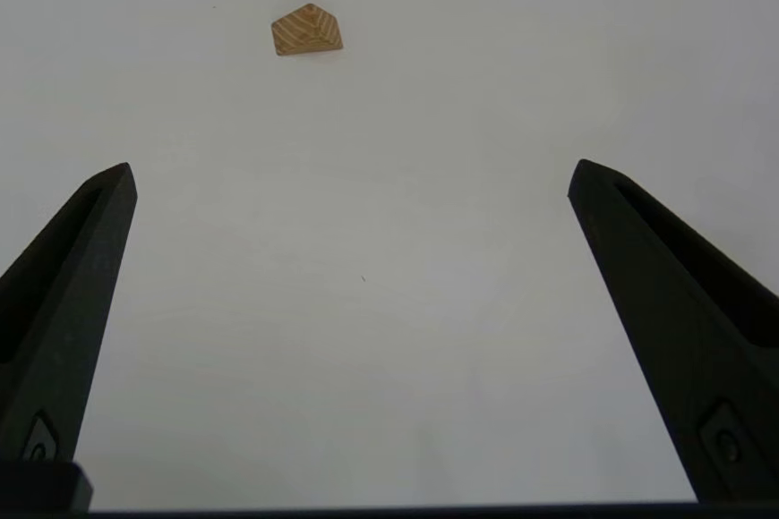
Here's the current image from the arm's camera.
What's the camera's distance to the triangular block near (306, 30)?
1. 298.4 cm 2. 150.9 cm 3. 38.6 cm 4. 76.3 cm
3
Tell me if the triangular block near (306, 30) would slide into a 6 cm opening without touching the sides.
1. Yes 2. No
1
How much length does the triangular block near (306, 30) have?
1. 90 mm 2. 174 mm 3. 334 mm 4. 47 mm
4
